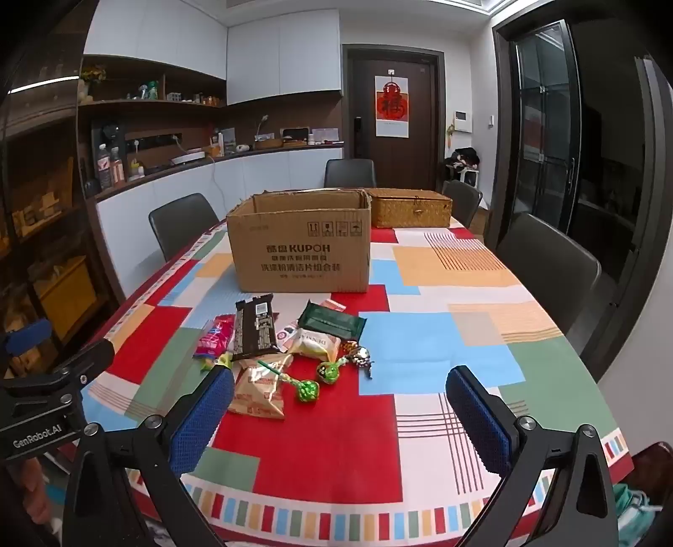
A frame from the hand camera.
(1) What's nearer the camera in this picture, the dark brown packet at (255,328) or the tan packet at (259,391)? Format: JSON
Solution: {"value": "tan packet"}
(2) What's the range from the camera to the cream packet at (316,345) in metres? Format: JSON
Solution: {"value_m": 0.307}
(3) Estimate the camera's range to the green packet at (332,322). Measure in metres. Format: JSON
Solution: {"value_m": 0.360}
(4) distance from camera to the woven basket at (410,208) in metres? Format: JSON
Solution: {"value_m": 0.718}
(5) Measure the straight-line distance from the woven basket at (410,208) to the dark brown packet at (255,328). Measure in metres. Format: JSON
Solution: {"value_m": 0.582}
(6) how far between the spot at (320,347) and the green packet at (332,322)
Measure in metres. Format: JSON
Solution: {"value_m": 0.060}
